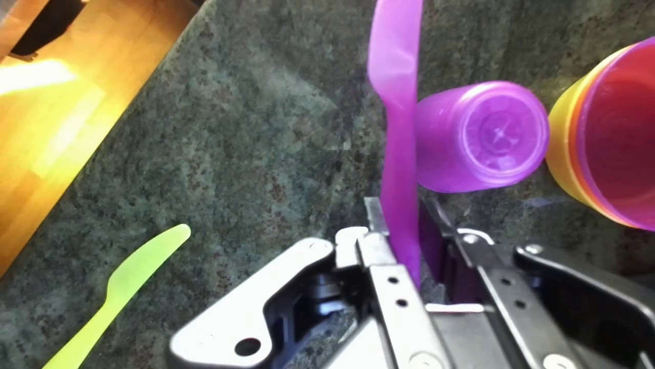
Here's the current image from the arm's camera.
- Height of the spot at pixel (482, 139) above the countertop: 8.3 cm
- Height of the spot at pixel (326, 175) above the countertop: 0.0 cm
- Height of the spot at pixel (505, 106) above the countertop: 8.4 cm
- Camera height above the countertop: 28.3 cm
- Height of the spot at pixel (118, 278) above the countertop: 0.0 cm
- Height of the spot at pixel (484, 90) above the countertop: 8.4 cm
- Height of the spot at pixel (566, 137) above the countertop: 4.8 cm
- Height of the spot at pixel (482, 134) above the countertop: 8.3 cm
